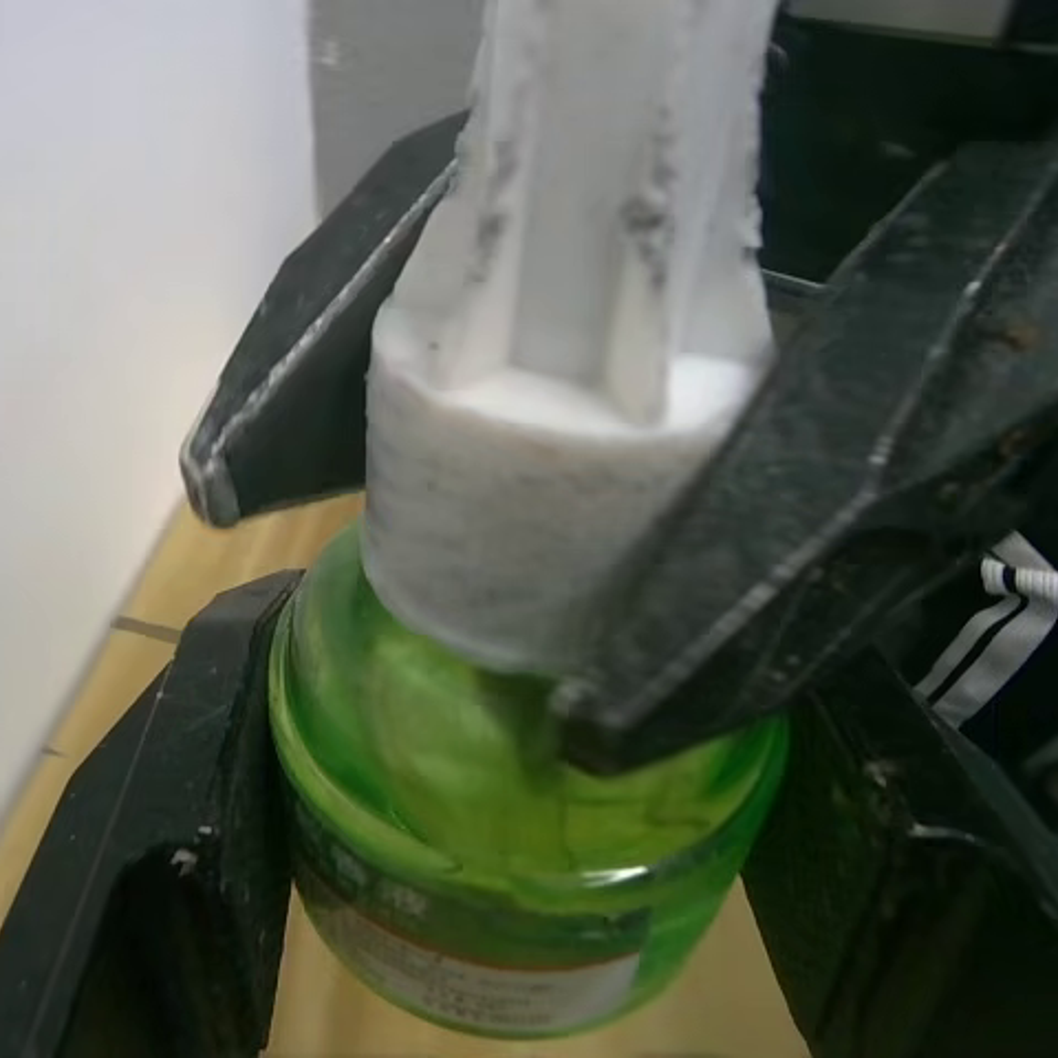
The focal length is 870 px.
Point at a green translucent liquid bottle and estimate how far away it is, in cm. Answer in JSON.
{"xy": [494, 862], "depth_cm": 5.8}
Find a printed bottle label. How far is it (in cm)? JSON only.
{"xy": [481, 970], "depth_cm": 6.3}
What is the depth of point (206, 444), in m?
0.06
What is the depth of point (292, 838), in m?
0.07
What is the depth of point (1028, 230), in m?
0.06
